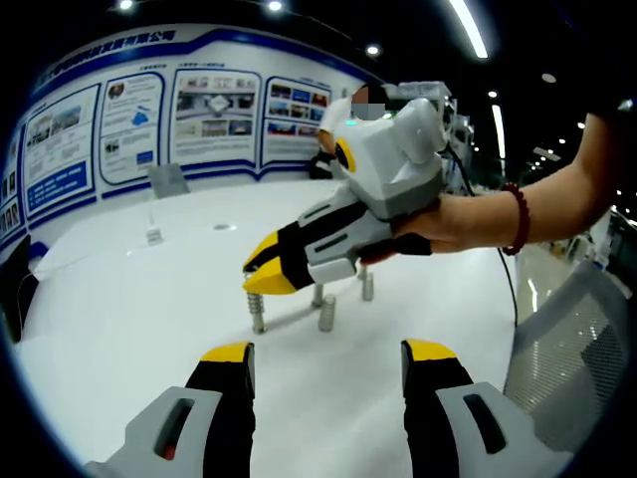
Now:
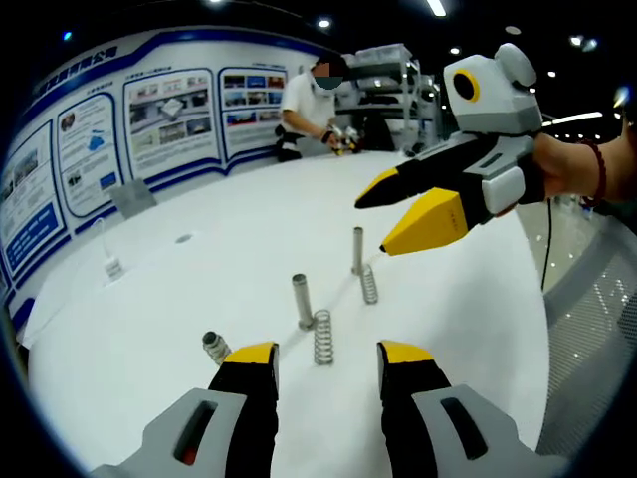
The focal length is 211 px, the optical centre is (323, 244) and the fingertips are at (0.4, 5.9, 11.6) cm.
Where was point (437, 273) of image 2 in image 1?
[424, 287]
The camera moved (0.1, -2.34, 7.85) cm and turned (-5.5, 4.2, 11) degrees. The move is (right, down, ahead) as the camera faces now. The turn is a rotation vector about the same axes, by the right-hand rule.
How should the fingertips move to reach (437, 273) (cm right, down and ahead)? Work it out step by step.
Same point in image 1: (424, 287)
Lens distortion: large, but it mostly cancels out here
Corrected for the turn = (424, 287) rotated by (5.5, -4.2, -11) degrees = (409, 248)
Disparity in x = 409 - 437 = -28 px
Pixels from centre = 409 - 323 = 86 px
Depth = (focal length * move right - pixels from centre * move ahead) / disparity = (211 * 0.1 - 86 * 7.85) / (-28) = (21.1 - 675.1) / (-28) = -654 / (-28) = 23.4 cm
Right of the camera ≈ 14.2 cm
Down from the camera ≈ 3.6 cm
Offset = (right, down, depth) - fingertips = (14.2, 3.6, 23.4) - (0.4, 5.9, 11.6) = (13.8, -2.3, 11.8) cm
Would the fingertips close on that exact spot? no
